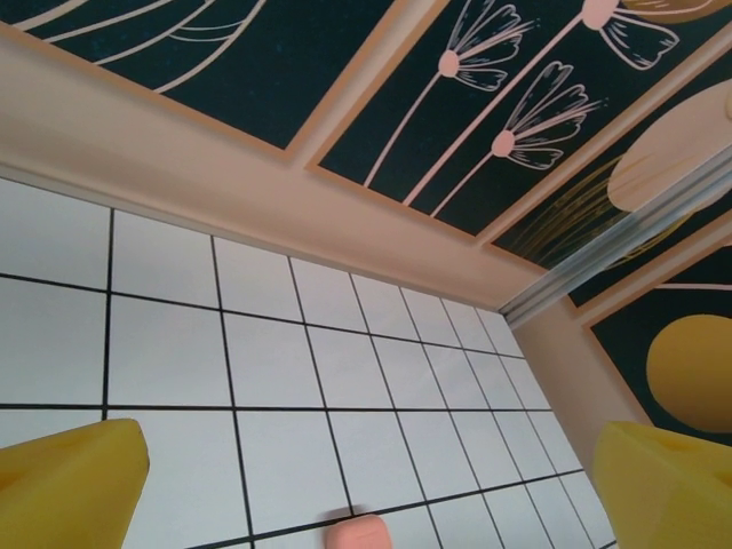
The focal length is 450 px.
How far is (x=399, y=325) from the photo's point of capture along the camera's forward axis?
0.625 meters

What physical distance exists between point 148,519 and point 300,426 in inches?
5.90

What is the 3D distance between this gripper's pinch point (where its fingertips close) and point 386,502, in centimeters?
37.7

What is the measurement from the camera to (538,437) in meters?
0.685

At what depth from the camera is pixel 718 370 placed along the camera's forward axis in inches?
26.76

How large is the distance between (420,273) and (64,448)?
0.666m

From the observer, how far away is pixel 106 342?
1.133 feet

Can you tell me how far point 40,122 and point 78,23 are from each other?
0.097 metres

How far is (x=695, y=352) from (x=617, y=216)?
25.0 cm

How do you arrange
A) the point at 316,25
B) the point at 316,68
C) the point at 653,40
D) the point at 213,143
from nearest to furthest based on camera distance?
the point at 316,25, the point at 316,68, the point at 213,143, the point at 653,40

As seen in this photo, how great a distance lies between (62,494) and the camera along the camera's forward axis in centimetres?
7.1

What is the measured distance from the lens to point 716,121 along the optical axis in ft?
2.106

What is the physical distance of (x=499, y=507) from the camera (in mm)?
526

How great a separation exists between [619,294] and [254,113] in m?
0.699

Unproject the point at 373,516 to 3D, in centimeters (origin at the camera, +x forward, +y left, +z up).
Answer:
(38.4, -0.8, -20.5)

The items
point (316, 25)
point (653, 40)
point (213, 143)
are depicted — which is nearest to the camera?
point (316, 25)

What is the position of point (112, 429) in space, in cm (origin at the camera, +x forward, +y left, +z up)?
(8.5, 4.8, -2.9)

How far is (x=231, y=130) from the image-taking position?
1.433ft

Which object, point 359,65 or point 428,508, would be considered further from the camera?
point 428,508

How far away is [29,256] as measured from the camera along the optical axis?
34.6 centimetres

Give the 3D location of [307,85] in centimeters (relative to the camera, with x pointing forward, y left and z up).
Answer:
(42.2, 5.3, 18.0)

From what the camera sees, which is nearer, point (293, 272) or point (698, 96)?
point (293, 272)

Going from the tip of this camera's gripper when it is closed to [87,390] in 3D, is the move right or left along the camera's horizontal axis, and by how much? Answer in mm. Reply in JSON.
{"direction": "left", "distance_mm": 196}

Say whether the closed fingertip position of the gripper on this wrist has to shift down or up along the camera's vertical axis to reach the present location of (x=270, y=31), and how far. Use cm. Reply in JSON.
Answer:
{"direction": "up", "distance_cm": 23.9}

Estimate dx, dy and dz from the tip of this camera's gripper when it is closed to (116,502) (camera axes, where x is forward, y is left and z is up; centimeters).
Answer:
(-0.8, 4.9, -0.9)

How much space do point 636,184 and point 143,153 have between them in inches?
27.76

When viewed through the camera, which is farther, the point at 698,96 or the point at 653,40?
the point at 698,96
